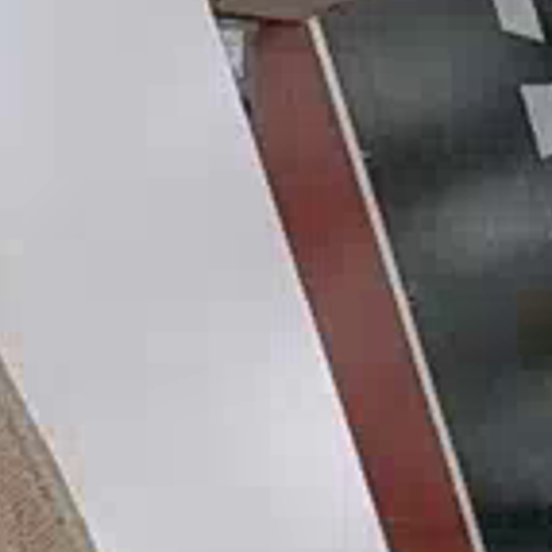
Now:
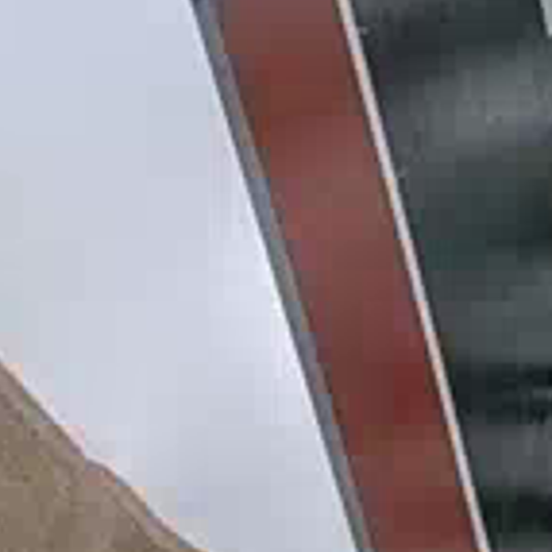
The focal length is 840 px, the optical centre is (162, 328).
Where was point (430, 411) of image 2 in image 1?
[457, 538]
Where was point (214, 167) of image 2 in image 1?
[280, 297]
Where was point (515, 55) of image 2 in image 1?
[511, 177]
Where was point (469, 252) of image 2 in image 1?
[481, 370]
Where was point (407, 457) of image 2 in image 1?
out of view
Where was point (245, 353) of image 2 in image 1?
[321, 500]
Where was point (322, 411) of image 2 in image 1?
hidden
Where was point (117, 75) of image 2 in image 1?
[183, 202]
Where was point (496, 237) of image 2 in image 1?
[506, 353]
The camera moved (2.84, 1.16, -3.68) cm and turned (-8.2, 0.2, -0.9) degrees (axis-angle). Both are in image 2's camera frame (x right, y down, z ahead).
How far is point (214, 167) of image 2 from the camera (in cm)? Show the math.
In image 1: (280, 297)
Lens distortion: small
With the camera's turn undone = (280, 297) rotated by (8.2, -0.2, 0.9) degrees = (280, 177)
Shift in x = 280 − 214 = 66 px
Pixels from centre = 280 − 162 = 118 px
Depth = (focal length × move right − pixels from centre × move ahead) ÷ shift = (840 × 2.84 − 118 × (-3.68)) ÷ 66 = (2385.6 − (-434.24)) ÷ 66 = 2819.84 ÷ 66 = 42.7 cm
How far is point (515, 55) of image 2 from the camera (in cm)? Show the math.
In image 1: (511, 177)
Lens distortion: small
With the camera's turn undone = (511, 177) rotated by (8.2, -0.2, 0.9) degrees = (524, 55)
Shift in x = 524 − 515 = 9 px, too small to triangulate
Estimated depth ≈ 487.5 cm
